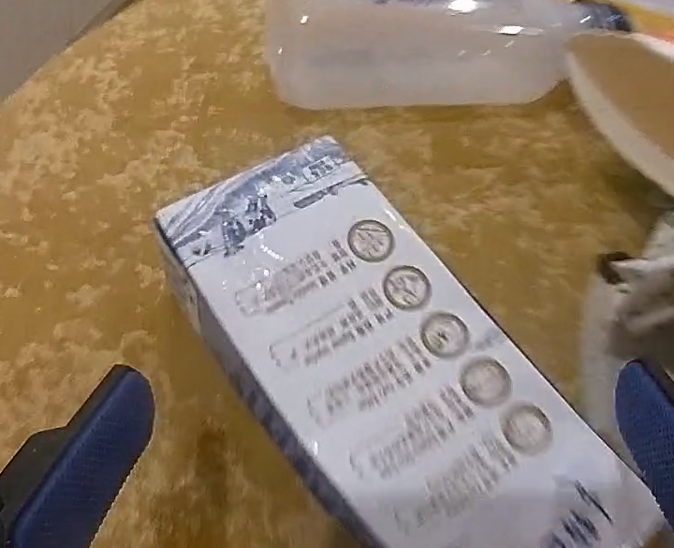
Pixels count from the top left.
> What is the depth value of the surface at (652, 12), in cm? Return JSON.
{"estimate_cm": 30.1}
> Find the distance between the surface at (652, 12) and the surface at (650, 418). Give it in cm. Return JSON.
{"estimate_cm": 31.6}
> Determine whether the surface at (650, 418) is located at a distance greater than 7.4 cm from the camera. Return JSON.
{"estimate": true}
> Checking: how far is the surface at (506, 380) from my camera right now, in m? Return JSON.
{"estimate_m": 0.126}
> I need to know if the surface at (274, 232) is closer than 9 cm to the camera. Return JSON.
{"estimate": false}
